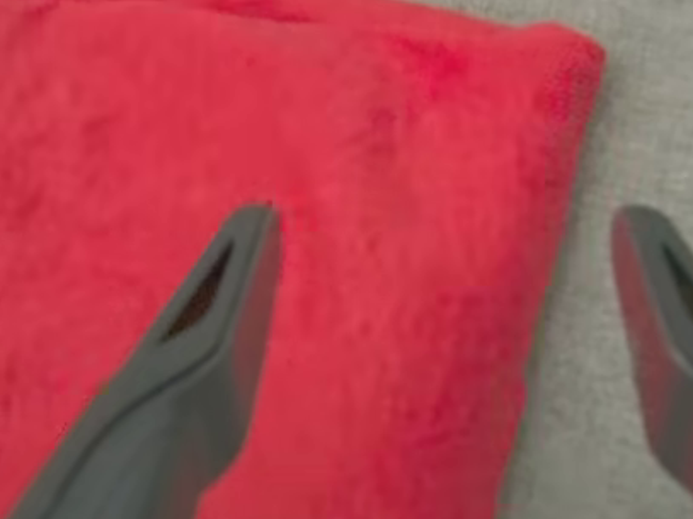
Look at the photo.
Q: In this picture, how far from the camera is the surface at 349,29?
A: around 0.194 m
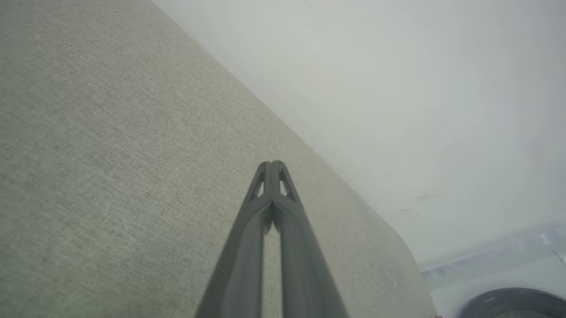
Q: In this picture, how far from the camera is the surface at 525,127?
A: around 0.613 m
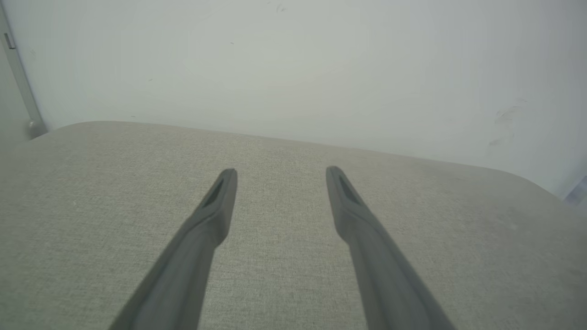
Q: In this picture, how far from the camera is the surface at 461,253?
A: around 0.265 m
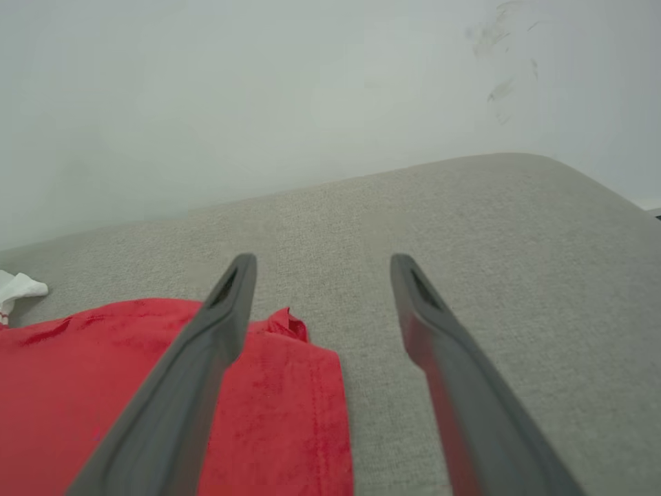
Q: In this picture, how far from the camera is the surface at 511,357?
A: around 0.198 m
